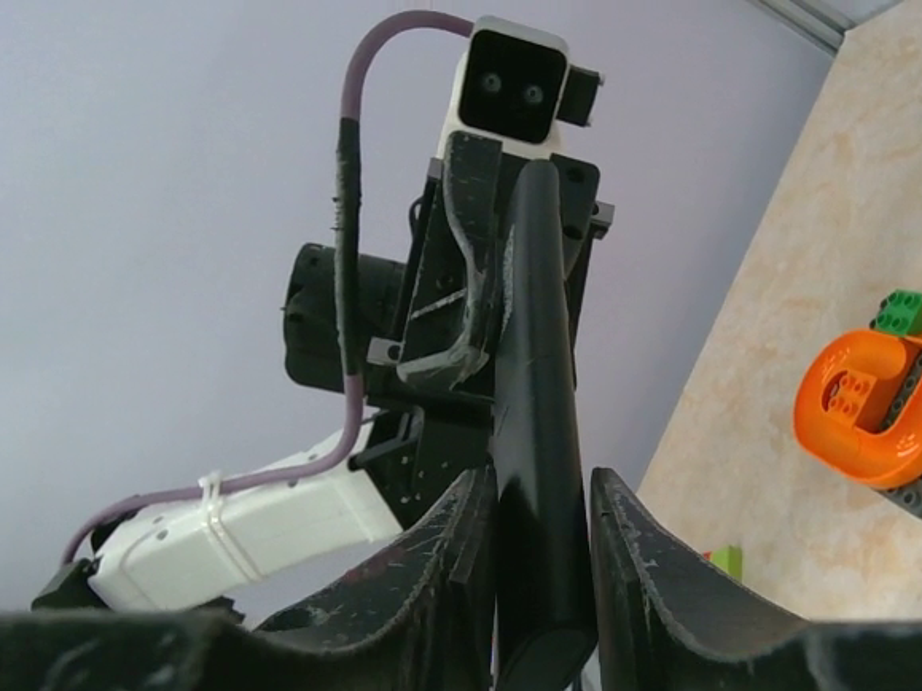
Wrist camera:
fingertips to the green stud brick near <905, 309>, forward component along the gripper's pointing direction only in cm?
24.8 centimetres
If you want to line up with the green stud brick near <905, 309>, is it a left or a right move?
right
